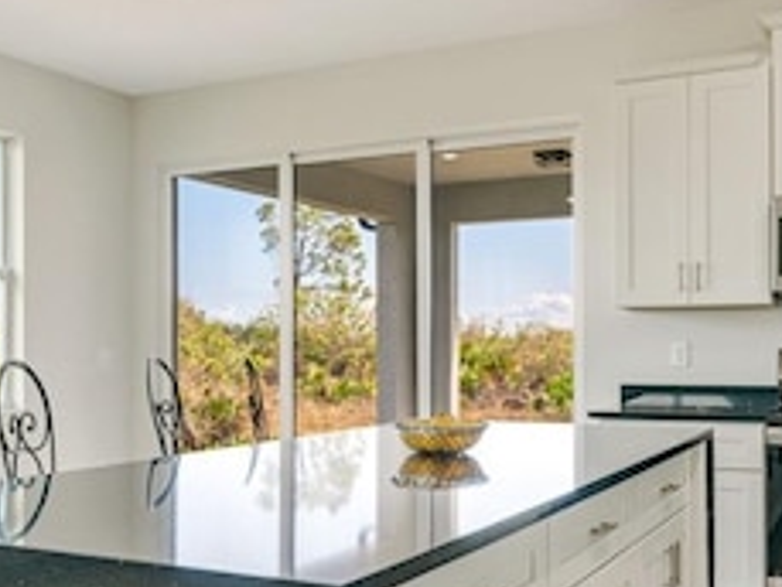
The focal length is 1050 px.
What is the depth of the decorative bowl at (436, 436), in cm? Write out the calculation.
Edges: (396, 425), (487, 425)
Physical span ~ 21.0 cm
Apparent span = 487 - 396 = 91 px
Distance from the camera = focal length * physical span / apparent span = 1050 * 21.0 / 91 = 242.3 cm
